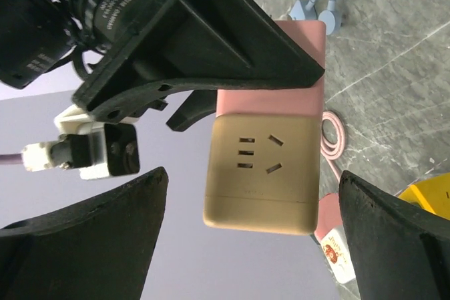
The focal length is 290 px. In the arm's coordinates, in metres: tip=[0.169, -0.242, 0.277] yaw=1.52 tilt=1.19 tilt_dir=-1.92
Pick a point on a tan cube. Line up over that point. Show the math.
Tan cube: pixel (263, 173)
Going straight down, the gripper lands at: (253, 175)
Gap right in the picture ≈ 0.008 m
Gap up in the picture ≈ 0.006 m
Picture right, in the arm's axes = (cos(yaw), sin(yaw)) = (cos(1.52), sin(1.52)) = (0.051, 0.999)
Picture up, in the arm's axes = (-sin(yaw), cos(yaw)) = (-0.999, 0.051)
Move = gap right × picture right + gap up × picture up = 0.008 × (0.051, 0.999) + 0.006 × (-0.999, 0.051) = (-0.006, 0.008) m
Target = tip + move = (0.169, -0.242) + (-0.006, 0.008) = (0.163, -0.234) m
Length of the move = √((-0.006)² + 0.008²) = 0.010 m
Lined up before moving (within 0.02 m)? 0.010 < 0.02, so yes
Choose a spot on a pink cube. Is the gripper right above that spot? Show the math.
Pink cube: pixel (277, 102)
Going straight down, the gripper lands at: (253, 175)
Gap right in the picture ≈ -0.019 m (as if seen from straight overhead; perspective puts the point's pixel right of the landing spot)
Gap up in the picture ≈ 0.028 m
Picture right, in the arm's axes = (cos(yaw), sin(yaw)) = (cos(1.52), sin(1.52)) = (0.051, 0.999)
Picture up, in the arm's axes = (-sin(yaw), cos(yaw)) = (-0.999, 0.051)
Move = gap right × picture right + gap up × picture up = -0.019 × (0.051, 0.999) + 0.028 × (-0.999, 0.051) = (-0.029, -0.018) m
Target = tip + move = (0.169, -0.242) + (-0.029, -0.018) = (0.140, -0.260) m
Length of the move = √((-0.029)² + (-0.018)²) = 0.034 m
Lined up (within 0.02 m)? 0.034 ≥ 0.02, so no
